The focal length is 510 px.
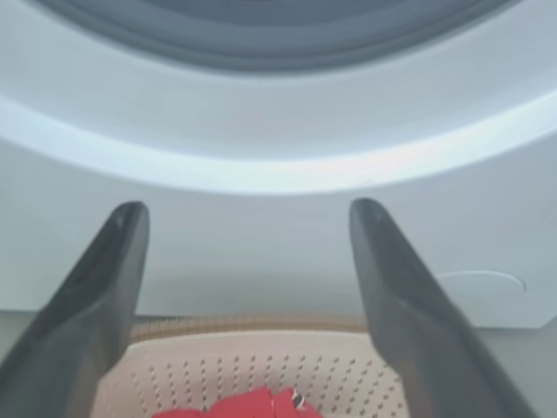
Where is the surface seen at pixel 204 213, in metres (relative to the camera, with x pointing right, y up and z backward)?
(-0.051, -0.003, -0.349)

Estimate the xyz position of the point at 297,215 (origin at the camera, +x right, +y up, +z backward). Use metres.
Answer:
(0.012, -0.004, -0.351)

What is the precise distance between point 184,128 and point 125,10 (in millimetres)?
82

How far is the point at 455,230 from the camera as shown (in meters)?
0.37

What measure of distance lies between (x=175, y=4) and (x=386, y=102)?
0.426ft

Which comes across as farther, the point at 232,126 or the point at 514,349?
the point at 514,349

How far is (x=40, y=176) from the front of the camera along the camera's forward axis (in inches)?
12.61

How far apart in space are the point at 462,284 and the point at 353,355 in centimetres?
11.5

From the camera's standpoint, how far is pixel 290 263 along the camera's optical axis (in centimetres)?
40.3

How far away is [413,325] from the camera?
76 millimetres

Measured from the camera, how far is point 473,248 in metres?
0.39

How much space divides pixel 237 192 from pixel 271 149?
0.116ft

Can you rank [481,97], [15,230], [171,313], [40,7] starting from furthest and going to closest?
[171,313], [15,230], [481,97], [40,7]

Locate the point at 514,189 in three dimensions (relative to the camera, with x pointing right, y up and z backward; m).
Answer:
(0.149, 0.012, -0.330)

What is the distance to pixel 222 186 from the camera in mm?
331

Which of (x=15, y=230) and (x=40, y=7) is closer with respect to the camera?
(x=40, y=7)

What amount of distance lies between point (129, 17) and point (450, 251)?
0.910 feet

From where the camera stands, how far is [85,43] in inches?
10.42

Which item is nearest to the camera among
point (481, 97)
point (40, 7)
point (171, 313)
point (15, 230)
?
point (40, 7)

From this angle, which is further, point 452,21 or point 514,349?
point 514,349

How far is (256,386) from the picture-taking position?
0.42 meters

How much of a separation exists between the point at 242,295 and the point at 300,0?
25.3cm

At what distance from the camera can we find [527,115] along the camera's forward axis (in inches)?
11.59
